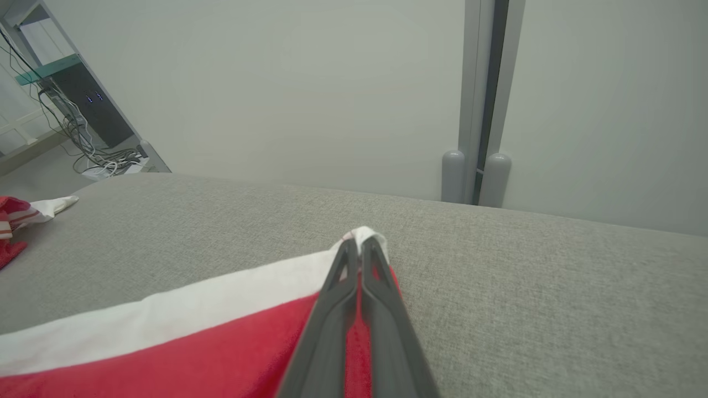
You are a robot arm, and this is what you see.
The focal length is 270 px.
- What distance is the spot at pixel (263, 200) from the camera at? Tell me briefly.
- Somewhere near 26.7 cm.
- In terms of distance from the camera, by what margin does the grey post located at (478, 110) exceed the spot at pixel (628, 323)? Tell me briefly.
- 30.7 cm farther.
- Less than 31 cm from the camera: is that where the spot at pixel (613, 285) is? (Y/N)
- Y.
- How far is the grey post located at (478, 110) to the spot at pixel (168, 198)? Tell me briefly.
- Around 45.3 cm.
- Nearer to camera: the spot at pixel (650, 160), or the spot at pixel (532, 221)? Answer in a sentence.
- It's the spot at pixel (532, 221).
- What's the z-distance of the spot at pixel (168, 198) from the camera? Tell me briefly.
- About 31.0 cm.
